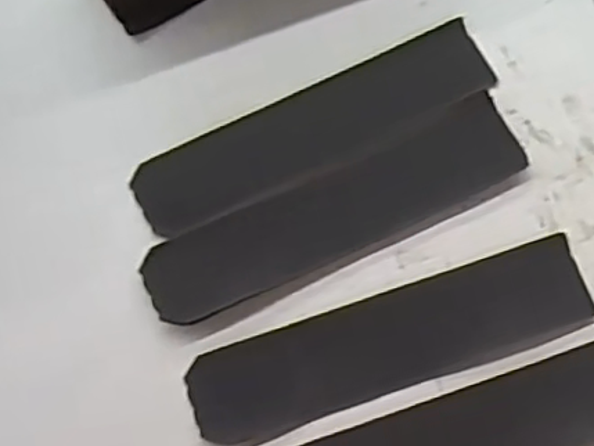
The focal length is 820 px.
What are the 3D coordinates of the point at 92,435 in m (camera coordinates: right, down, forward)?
(-0.067, 0.069, 0.269)

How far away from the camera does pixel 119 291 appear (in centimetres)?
28.5

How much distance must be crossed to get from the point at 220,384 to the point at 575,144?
0.157 m

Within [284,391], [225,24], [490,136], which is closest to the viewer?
[284,391]

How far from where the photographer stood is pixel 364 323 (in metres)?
0.282

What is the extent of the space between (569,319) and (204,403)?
129 millimetres

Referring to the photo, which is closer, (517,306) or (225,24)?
(517,306)

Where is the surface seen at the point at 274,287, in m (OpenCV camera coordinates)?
(-0.008, 0.023, 0.285)

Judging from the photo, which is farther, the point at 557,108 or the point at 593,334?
the point at 557,108

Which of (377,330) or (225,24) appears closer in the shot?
(377,330)

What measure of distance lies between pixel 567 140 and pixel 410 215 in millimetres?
67

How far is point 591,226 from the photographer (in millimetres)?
290

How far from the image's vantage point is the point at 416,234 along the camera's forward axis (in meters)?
0.291

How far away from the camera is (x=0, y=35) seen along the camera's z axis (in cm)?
32.7

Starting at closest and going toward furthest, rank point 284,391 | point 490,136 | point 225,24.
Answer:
1. point 284,391
2. point 490,136
3. point 225,24

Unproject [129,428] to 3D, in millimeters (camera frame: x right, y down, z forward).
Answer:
(-55, 67, 269)

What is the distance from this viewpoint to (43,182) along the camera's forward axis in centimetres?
30.6

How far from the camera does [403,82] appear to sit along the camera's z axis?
31.6cm

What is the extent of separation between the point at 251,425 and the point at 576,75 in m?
0.181

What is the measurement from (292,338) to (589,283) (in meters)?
0.106

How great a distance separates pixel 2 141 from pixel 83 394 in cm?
10.1

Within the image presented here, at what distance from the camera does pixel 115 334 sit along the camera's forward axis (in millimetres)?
280

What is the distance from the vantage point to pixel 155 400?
0.271 metres
